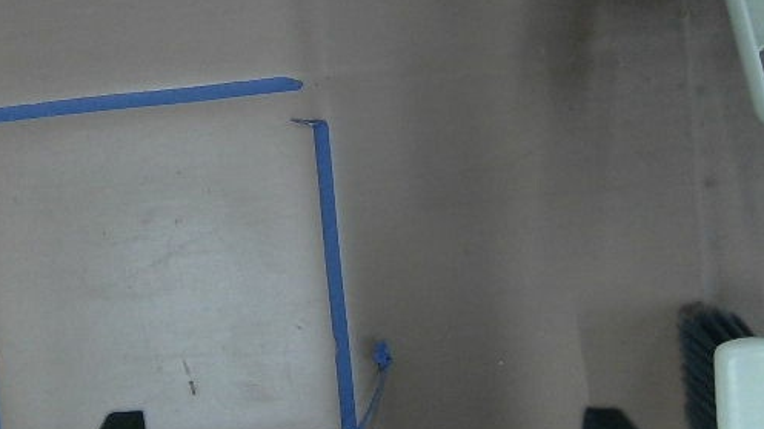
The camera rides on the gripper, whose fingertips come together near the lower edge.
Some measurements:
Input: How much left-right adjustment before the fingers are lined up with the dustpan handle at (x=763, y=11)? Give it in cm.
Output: right: 22 cm
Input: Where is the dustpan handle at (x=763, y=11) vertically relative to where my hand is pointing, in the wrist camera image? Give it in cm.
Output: up: 12 cm
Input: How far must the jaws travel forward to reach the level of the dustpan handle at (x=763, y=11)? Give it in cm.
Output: around 23 cm
